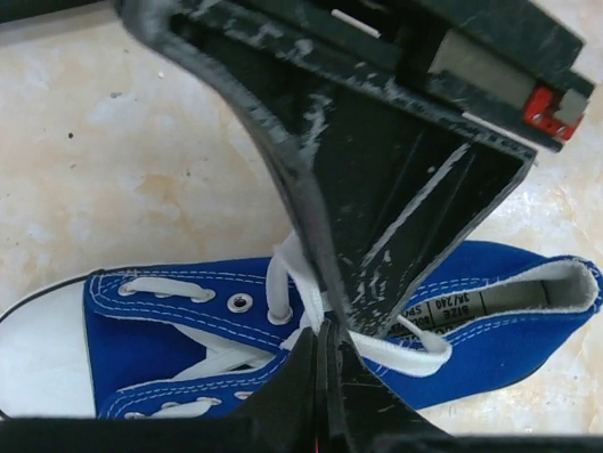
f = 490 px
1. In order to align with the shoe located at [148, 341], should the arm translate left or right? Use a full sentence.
With the gripper as reference, the shoe located at [148, 341] sits to the left.
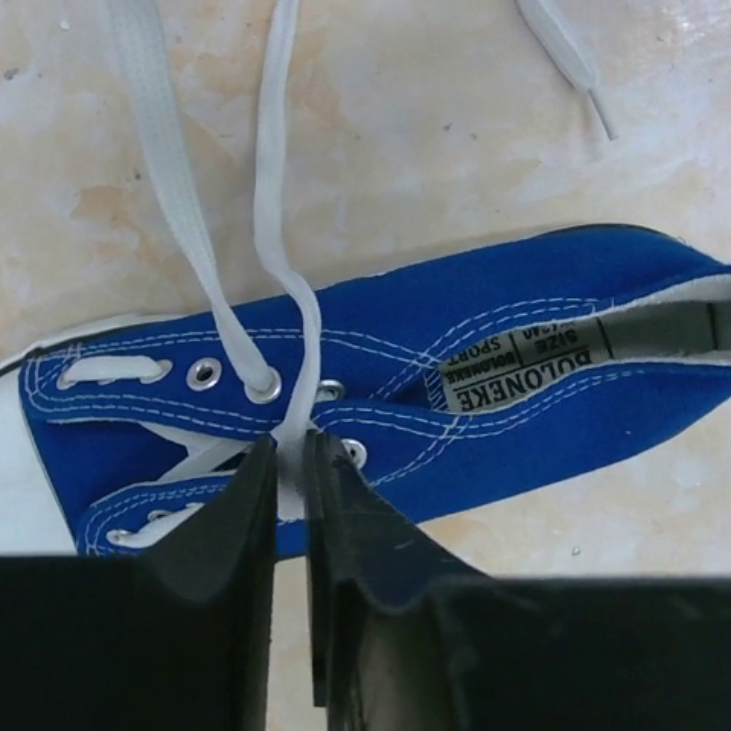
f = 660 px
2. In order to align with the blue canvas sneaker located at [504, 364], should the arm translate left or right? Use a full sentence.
With the gripper as reference, the blue canvas sneaker located at [504, 364] sits to the right.
